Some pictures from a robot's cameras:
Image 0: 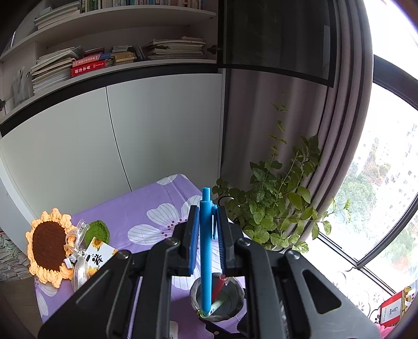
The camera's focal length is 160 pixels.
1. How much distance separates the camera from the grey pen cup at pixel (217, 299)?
~0.181 m
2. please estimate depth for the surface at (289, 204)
~0.678 m
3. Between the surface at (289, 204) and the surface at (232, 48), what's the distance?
~0.773 m
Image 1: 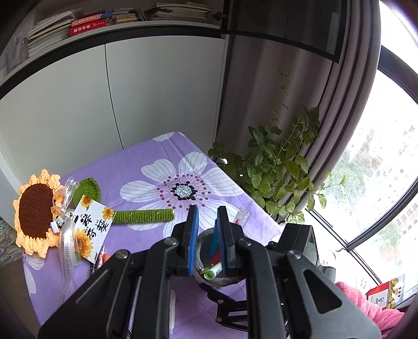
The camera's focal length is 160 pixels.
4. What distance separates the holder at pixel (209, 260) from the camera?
~0.154 m
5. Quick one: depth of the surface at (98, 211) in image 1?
~0.238 m
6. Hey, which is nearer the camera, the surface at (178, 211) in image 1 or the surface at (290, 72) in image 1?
The surface at (178, 211) in image 1
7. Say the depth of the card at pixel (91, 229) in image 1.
~0.214 m
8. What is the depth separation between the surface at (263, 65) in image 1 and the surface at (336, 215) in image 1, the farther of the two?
~0.401 m
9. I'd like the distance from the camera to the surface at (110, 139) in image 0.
~0.510 m
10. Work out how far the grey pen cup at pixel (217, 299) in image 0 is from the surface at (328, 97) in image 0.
~0.670 m
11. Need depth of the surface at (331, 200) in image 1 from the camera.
~1.041 m
